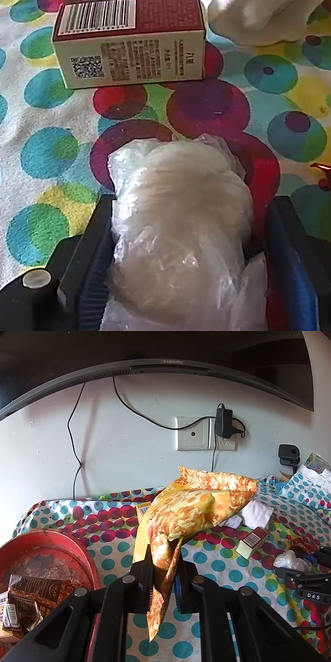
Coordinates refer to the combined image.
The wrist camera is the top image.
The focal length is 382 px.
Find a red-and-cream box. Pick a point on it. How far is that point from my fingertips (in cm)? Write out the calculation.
Where the fingertips would meet: at (196, 214), depth: about 12.9 cm
Red-and-cream box: at (129, 42), depth: about 14.6 cm
Ahead = object depth - fingertip depth = 14.6 - 12.9 = 1.7 cm
Right of the fingertips: about -2.6 cm
Down from the fingertips: about -6.3 cm
Total distance = sqrt(ahead^2 + right^2 + down^2) = sqrt(1.7^2 + (-2.6)^2 + (-6.3)^2) = 7.0 cm
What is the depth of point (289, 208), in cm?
10.7
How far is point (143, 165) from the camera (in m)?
0.106
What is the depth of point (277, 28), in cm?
17.6
